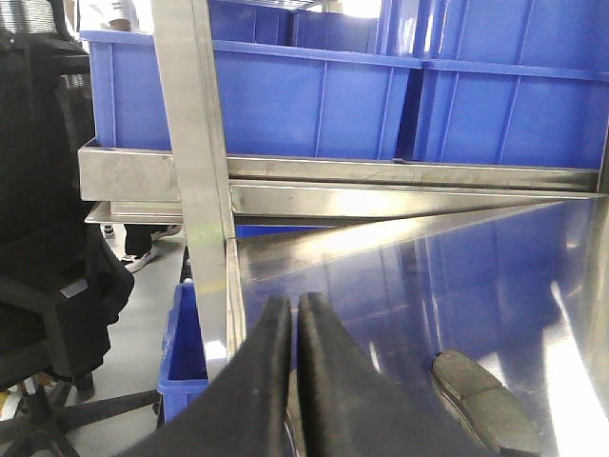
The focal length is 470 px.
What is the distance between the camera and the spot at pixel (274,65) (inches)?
about 26.0 inches
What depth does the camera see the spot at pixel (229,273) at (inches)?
about 21.2 inches
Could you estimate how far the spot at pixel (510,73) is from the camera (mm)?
about 688 millimetres
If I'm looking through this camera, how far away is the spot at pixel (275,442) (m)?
about 0.061 metres
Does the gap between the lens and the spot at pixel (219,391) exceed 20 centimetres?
no
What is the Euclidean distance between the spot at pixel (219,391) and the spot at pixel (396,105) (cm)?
about 66.4 centimetres
